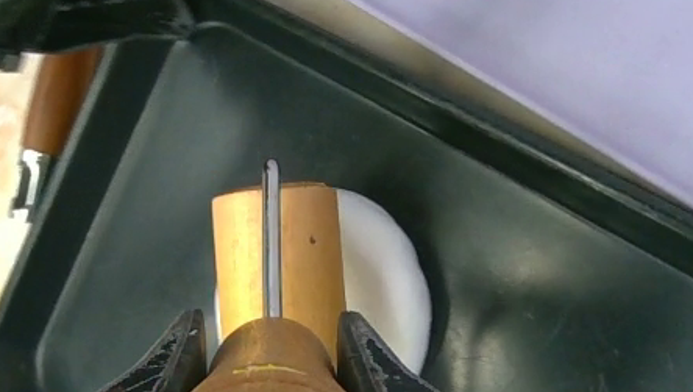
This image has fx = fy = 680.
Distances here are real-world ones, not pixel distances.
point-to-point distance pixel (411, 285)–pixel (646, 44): 4.4 inches
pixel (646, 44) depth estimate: 9.1 inches
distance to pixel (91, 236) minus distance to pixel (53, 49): 2.8 inches
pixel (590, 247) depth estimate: 9.2 inches
